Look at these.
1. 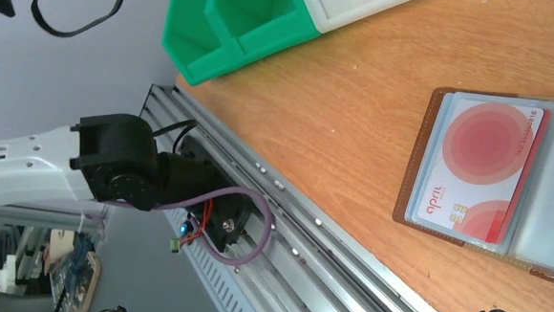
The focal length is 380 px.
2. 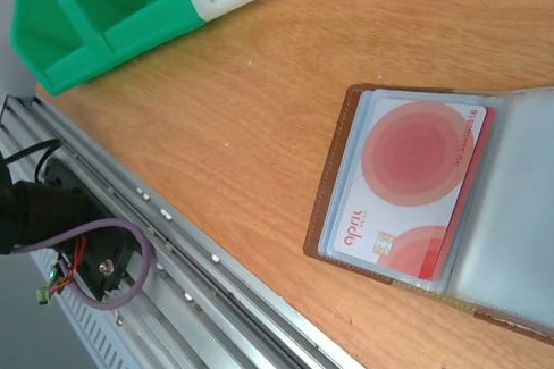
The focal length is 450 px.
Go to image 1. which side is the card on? right
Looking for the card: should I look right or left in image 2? right
